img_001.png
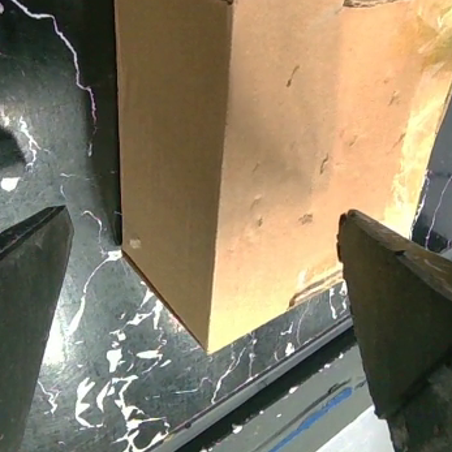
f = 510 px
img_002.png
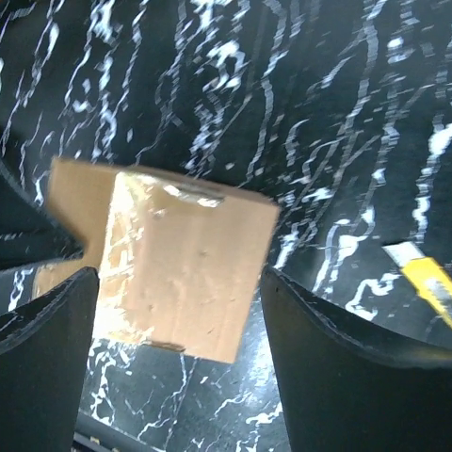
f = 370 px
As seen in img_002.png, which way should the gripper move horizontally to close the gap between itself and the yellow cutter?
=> Right.
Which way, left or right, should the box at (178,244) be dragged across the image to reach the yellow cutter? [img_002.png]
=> Right.
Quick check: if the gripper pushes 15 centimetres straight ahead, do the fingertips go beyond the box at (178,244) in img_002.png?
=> Yes.
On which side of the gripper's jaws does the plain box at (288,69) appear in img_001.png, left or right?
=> Right.
